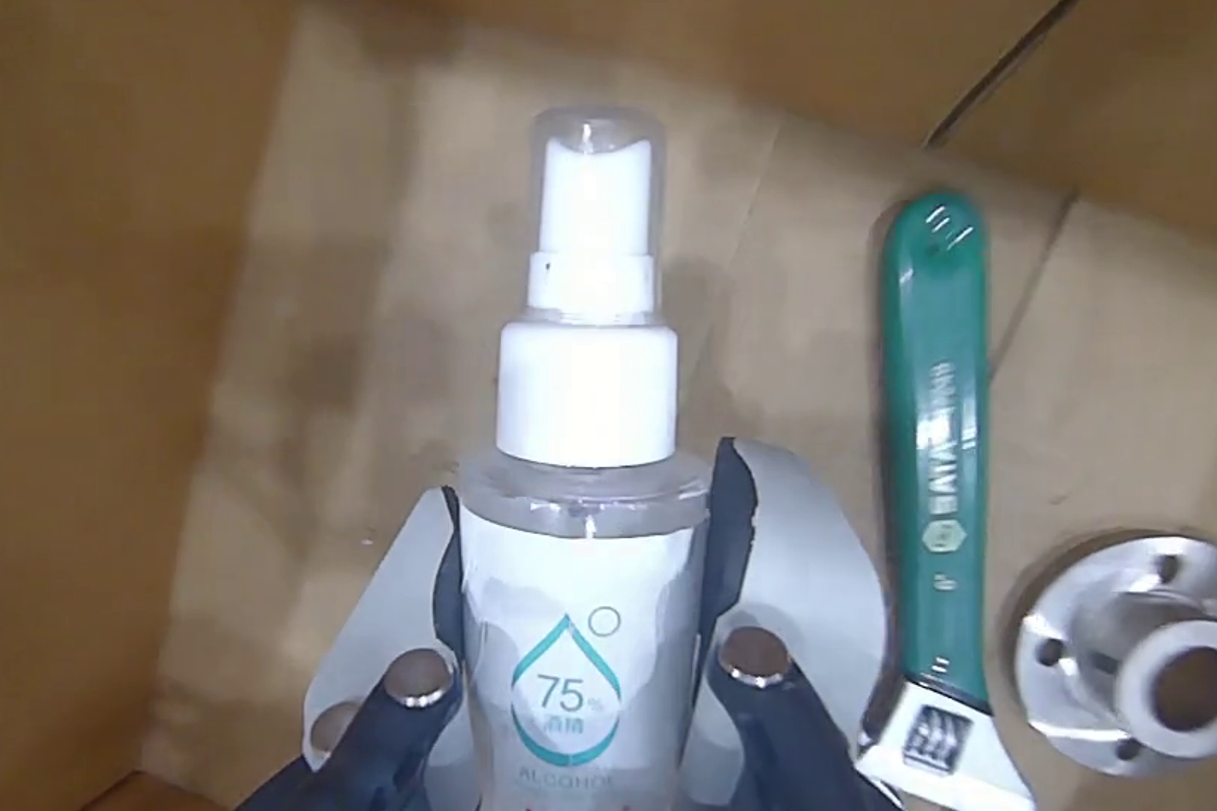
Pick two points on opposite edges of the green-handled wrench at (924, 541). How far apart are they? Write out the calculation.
True size ≈ 13.3 cm
Opposite edges: (898, 215), (947, 808)
Size in the image = sqrt((947 - 898)^2 + (808 - 215)^2) = 595 px
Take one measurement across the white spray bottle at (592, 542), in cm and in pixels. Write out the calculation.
True size ≈ 3.5 cm
Opposite edges: (463, 542), (701, 542)
Size in the image = 701 - 463 = 238 px
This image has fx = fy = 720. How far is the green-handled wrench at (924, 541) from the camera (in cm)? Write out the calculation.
Distance from the camera = focal length * true size / size in the image = 720 * 13.3 / 595 = 16.1 cm
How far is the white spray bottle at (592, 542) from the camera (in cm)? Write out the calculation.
Distance from the camera = focal length * true size / size in the image = 720 * 3.5 / 238 = 10.6 cm
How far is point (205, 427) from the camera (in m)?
0.18
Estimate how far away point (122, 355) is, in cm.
14.8
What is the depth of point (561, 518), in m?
0.10
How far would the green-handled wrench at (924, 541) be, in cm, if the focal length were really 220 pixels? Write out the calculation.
Distance from the camera = focal length * true size / size in the image = 220 * 13.3 / 595 = 4.9 cm
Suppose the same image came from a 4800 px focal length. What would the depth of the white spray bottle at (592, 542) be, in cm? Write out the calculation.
Distance from the camera = focal length * true size / size in the image = 4800 * 3.5 / 238 = 70.6 cm
